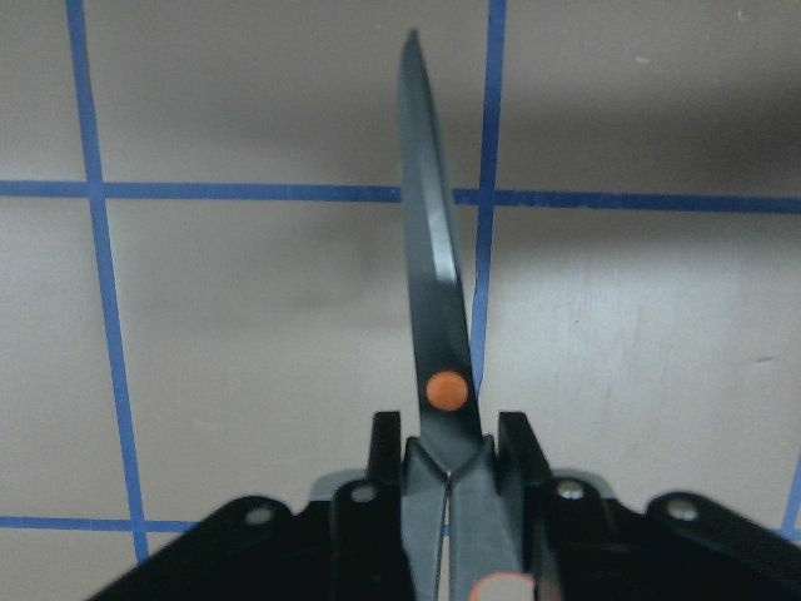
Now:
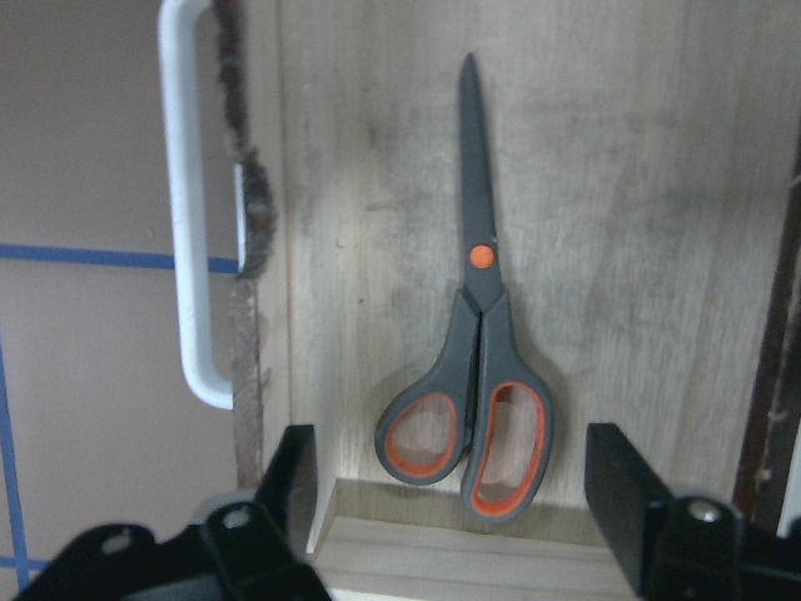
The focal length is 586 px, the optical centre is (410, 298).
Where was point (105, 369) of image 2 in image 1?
out of view
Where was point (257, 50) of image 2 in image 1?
out of view
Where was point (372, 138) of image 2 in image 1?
out of view
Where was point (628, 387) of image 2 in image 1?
out of view
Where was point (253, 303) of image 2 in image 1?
out of view
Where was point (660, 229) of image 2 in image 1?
out of view
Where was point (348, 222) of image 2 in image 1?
out of view
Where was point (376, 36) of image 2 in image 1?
out of view
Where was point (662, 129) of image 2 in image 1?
out of view
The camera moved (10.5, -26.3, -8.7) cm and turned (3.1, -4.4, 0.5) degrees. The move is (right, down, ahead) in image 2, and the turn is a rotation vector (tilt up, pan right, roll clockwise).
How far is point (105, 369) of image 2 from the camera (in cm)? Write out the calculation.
Match in image 1: out of view, so can't triangulate
Depth: about 41.8 cm
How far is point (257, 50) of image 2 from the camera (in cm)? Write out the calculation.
Match in image 1: out of view, so can't triangulate
Depth: about 19.4 cm
